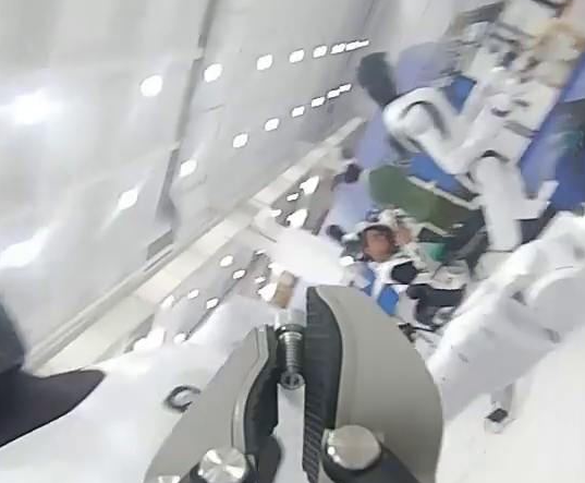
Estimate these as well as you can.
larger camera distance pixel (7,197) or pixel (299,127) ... Pixel (299,127)
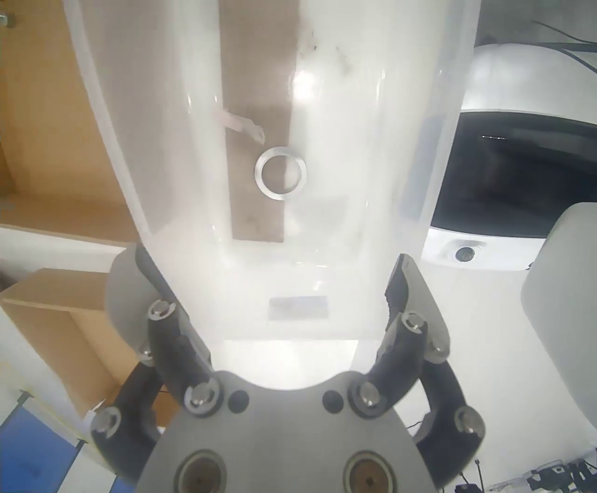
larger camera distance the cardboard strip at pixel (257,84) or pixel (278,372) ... Pixel (278,372)
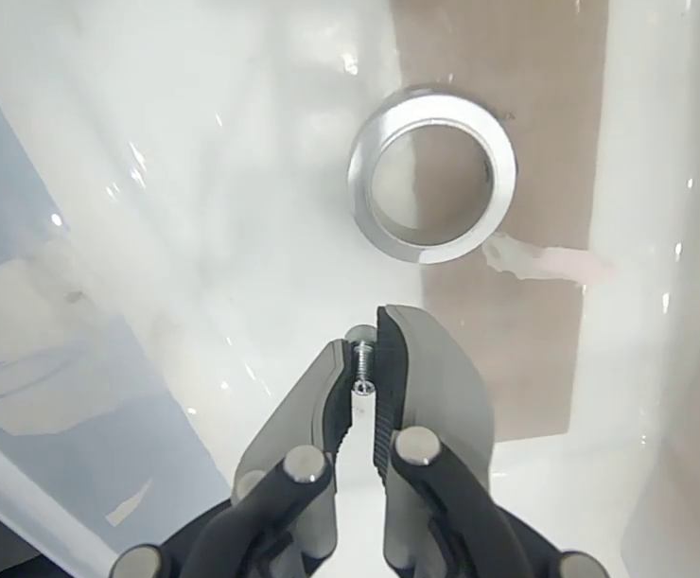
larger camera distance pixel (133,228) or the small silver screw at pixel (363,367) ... Pixel (133,228)
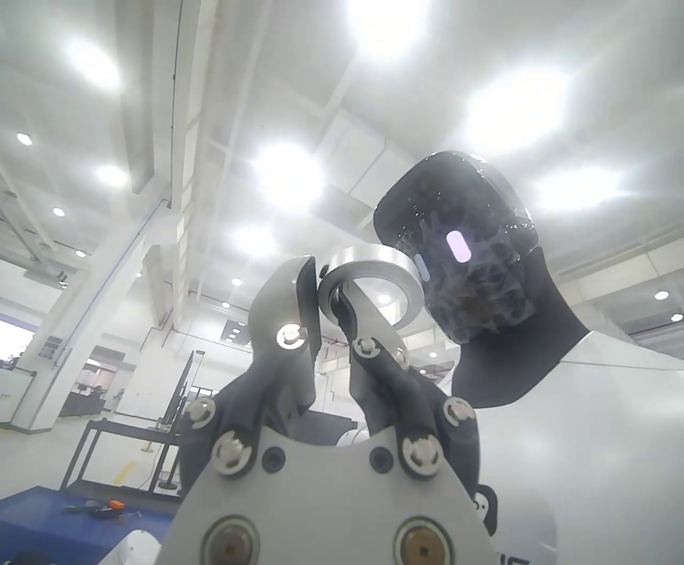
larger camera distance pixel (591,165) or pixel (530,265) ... Pixel (591,165)
